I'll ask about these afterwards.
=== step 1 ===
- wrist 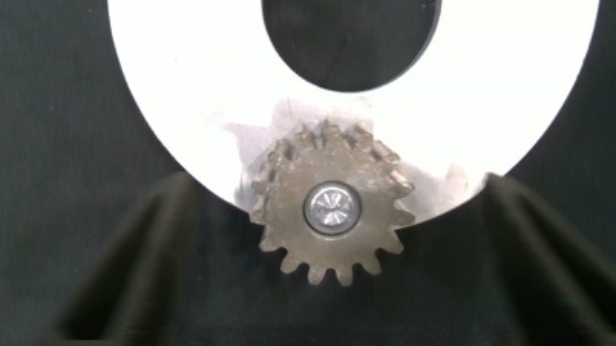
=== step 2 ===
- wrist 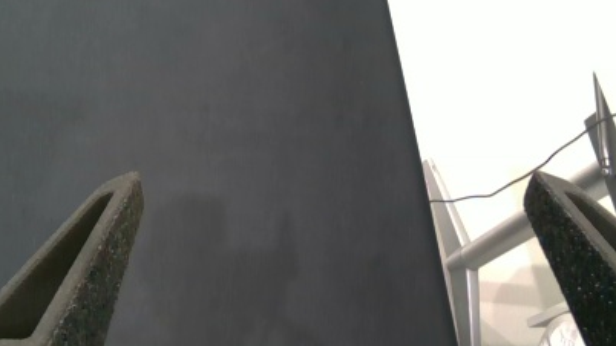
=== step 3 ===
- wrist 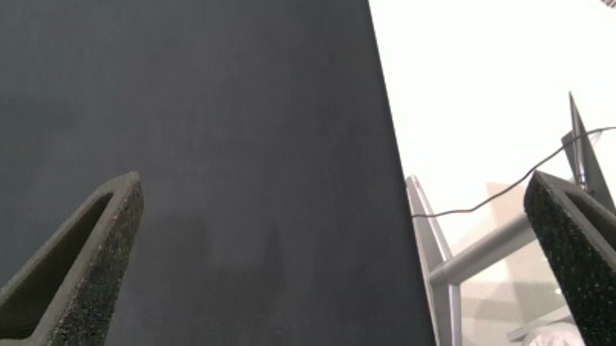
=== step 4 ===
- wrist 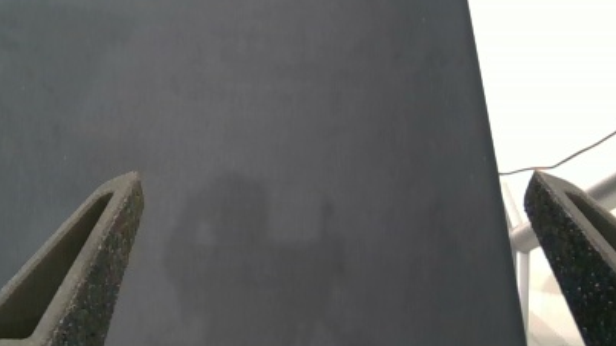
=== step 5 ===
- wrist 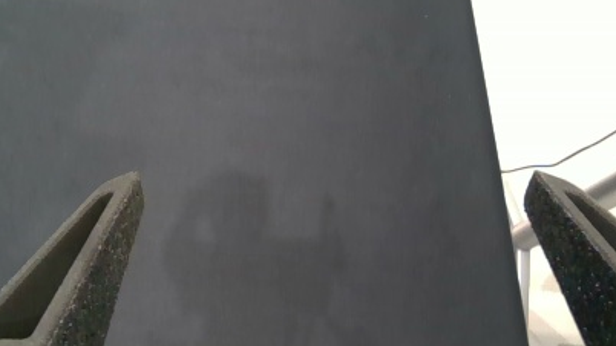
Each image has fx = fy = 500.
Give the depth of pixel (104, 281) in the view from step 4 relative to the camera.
97 mm
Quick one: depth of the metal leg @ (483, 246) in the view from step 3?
1026 mm
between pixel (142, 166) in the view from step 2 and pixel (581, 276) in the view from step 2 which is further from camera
Pixel (142, 166) in the view from step 2
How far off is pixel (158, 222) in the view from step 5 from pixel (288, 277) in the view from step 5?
106 mm
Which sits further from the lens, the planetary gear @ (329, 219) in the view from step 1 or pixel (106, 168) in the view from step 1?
Pixel (106, 168) in the view from step 1
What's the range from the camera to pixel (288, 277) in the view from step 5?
369 mm
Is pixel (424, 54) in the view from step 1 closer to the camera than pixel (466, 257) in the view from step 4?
Yes
